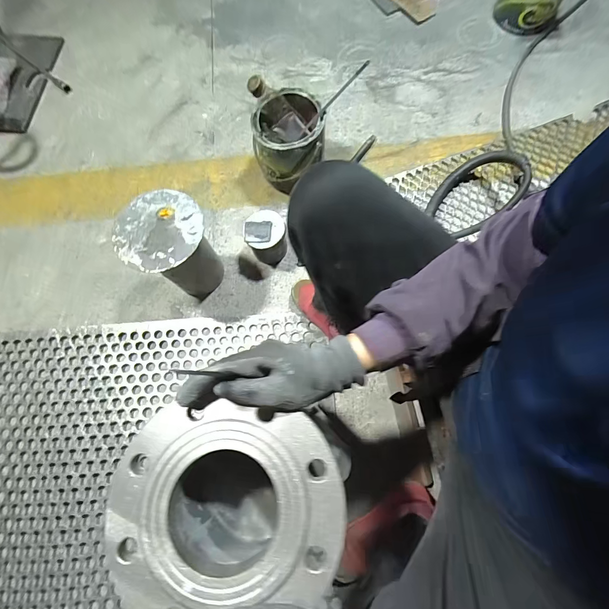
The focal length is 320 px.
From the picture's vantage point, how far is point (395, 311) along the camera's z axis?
12.32 inches

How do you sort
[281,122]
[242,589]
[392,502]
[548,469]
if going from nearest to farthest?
[548,469] < [242,589] < [392,502] < [281,122]

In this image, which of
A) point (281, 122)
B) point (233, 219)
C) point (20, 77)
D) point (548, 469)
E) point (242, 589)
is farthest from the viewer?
point (20, 77)

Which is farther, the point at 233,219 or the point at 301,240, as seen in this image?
the point at 233,219

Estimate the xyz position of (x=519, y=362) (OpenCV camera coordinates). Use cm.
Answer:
(16.5, 4.4, 24.2)

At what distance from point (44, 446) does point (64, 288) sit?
0.344 m

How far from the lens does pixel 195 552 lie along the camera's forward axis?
0.288 m

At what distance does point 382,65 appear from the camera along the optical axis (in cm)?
79.9

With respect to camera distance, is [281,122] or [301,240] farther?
[281,122]

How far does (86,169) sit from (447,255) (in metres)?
0.909

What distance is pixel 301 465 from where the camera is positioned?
291 millimetres

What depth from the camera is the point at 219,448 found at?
0.969 ft

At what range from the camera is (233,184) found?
0.789 meters

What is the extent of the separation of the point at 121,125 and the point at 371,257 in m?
0.866

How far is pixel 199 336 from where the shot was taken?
69.5cm

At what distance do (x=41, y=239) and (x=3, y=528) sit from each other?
2.024 feet

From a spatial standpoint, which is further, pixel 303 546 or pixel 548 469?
pixel 303 546

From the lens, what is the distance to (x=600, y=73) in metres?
0.800

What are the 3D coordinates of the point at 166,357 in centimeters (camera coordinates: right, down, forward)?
(-29.9, 11.5, 68.5)

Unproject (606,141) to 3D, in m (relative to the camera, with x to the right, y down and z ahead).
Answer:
(0.194, -0.104, 0.203)

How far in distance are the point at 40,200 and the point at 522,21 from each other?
1.283 metres

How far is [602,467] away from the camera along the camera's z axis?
168 millimetres

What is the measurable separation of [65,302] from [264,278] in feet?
1.518
